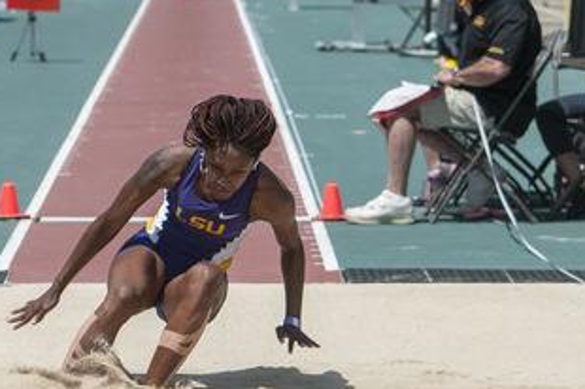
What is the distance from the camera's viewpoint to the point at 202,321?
8.19 metres

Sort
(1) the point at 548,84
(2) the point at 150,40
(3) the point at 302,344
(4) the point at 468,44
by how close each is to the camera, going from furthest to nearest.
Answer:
(2) the point at 150,40, (1) the point at 548,84, (4) the point at 468,44, (3) the point at 302,344

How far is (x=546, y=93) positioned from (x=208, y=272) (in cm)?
1234

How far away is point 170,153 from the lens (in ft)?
26.9

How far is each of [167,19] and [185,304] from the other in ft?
80.1

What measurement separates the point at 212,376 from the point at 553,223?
15.2ft

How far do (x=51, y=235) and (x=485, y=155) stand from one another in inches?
92.1

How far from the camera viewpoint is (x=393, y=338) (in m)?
9.48

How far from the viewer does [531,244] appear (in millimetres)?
12158

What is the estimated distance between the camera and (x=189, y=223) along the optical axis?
325 inches

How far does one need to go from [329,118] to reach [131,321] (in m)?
9.02

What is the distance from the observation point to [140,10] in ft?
114

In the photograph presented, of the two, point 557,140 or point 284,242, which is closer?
point 284,242

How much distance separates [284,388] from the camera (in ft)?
27.7

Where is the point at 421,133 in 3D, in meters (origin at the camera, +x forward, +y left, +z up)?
(12.85, -0.69, 0.33)

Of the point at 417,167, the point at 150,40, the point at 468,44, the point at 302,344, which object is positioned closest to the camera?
the point at 302,344

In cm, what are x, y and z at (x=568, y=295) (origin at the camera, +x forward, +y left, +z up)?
(1053, -121, -44)

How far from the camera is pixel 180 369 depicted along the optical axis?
28.7 ft

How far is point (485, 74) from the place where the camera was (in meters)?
12.7

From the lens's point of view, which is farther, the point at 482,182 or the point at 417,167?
the point at 417,167

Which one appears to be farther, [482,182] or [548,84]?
[548,84]

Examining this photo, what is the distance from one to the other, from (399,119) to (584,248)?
1.29 meters

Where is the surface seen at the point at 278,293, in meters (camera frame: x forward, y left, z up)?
(10.59, 0.06, -0.44)
